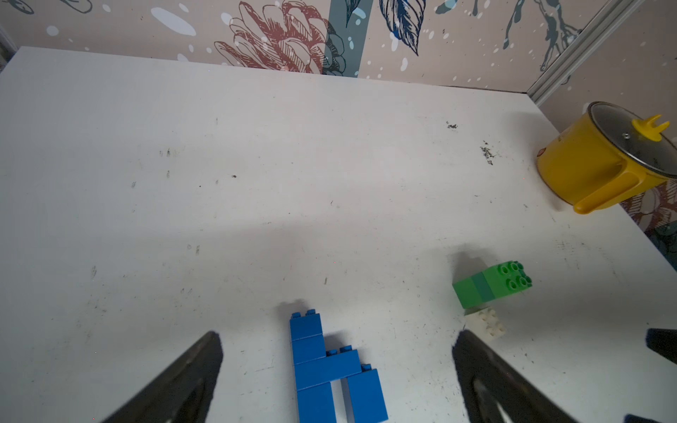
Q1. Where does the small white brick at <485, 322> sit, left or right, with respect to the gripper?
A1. right

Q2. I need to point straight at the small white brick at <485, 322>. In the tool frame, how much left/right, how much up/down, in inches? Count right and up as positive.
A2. 7.3, -6.6

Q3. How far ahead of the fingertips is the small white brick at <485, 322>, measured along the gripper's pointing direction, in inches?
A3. 5.6

